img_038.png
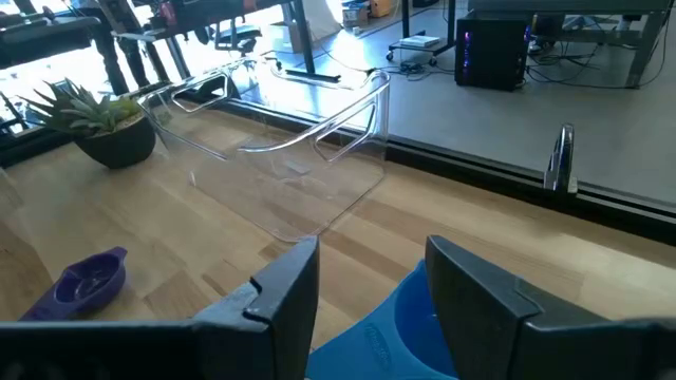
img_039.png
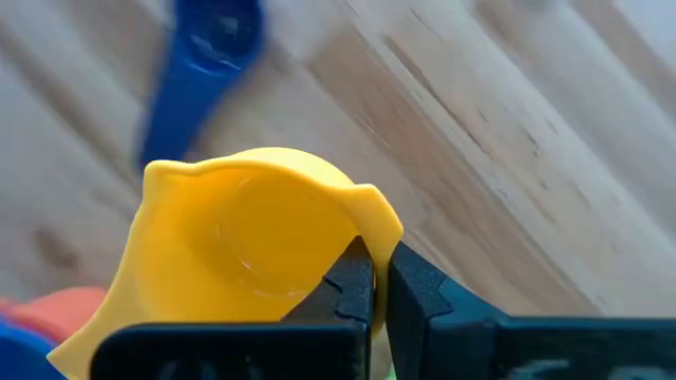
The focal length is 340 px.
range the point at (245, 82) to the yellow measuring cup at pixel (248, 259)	122mm.
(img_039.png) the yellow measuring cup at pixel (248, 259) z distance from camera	128mm.
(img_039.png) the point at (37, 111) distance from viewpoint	213mm.
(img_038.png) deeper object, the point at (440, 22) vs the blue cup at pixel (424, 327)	The point at (440, 22).
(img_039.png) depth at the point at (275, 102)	206mm.
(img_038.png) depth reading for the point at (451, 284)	86mm.
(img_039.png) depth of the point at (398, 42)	200mm.
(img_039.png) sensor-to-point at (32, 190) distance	217mm.
